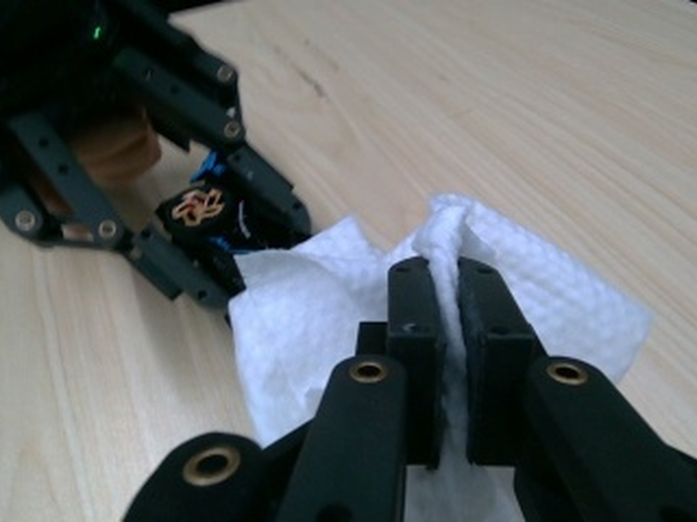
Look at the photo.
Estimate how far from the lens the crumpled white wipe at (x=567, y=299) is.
approx. 94 mm

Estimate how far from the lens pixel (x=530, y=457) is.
approx. 65 mm

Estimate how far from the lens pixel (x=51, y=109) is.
approx. 172 mm

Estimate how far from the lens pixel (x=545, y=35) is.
approx. 353 mm

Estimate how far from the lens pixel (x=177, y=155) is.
approx. 289 mm

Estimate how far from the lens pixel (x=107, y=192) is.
approx. 272 mm

